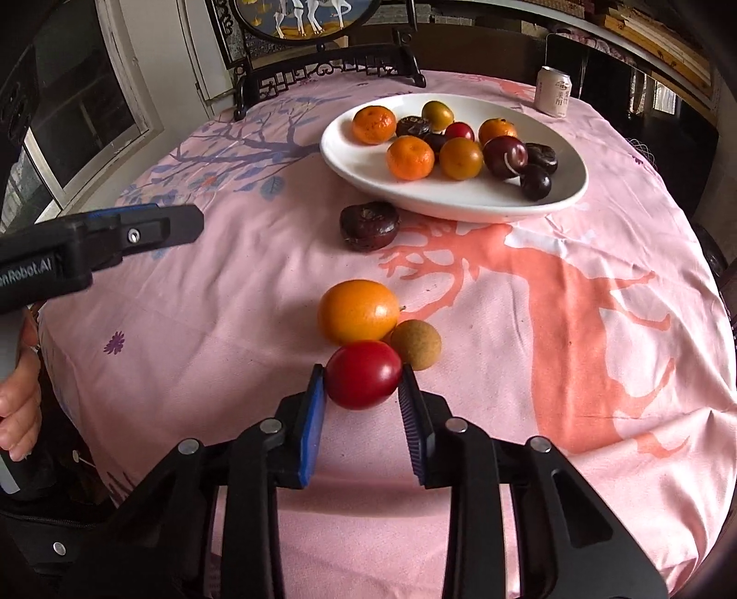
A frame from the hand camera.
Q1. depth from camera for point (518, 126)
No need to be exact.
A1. approximately 25 cm

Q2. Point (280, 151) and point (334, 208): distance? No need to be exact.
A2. approximately 15 cm

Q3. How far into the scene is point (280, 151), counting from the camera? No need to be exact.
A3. approximately 30 cm

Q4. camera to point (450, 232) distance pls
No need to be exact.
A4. approximately 19 cm

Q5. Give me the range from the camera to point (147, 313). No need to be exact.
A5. approximately 18 cm

